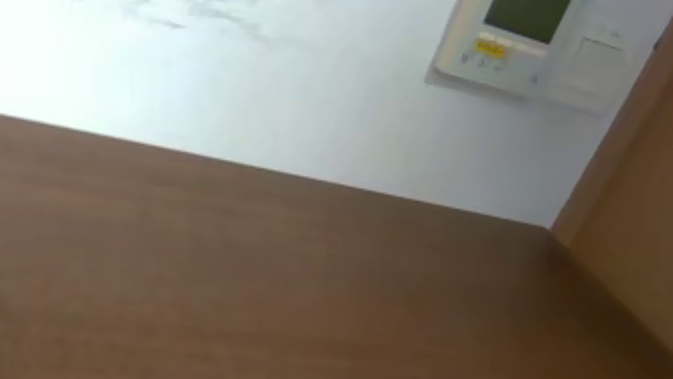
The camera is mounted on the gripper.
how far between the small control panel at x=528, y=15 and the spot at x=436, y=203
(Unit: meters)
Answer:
0.216 m
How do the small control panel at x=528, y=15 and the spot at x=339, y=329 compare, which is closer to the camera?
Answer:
The spot at x=339, y=329
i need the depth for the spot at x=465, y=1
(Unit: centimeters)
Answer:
63.5 cm
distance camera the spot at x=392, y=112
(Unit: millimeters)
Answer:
674 mm
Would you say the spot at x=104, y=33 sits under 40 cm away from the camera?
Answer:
Nope
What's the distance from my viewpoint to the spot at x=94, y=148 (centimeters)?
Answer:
56.7 cm
